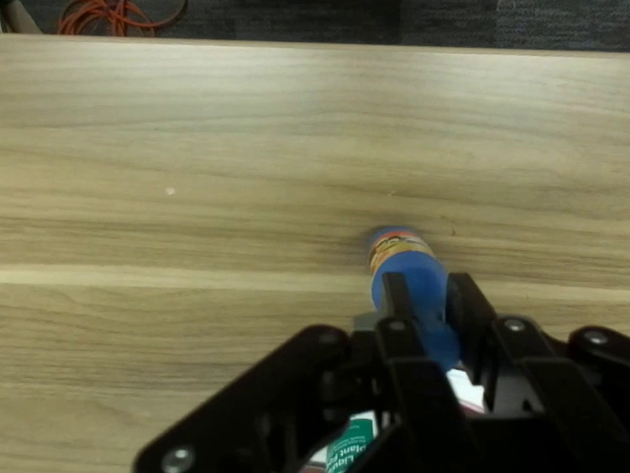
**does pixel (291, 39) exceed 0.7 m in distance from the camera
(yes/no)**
yes

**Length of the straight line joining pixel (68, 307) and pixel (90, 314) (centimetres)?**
Just about 1.2 cm.

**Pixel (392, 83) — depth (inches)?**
Approximately 9.4 in.

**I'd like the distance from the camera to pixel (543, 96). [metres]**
Pixel (543, 96) sits about 0.235 m away.

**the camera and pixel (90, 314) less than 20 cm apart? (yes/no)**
no

